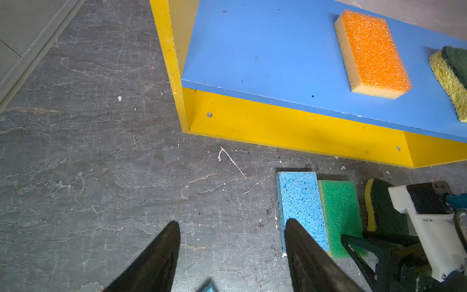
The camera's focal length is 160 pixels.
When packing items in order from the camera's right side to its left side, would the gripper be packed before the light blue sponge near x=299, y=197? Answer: no
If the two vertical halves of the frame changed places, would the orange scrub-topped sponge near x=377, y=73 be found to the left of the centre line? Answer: yes
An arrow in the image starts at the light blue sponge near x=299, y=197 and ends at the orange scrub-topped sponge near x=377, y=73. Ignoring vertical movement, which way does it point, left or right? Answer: right
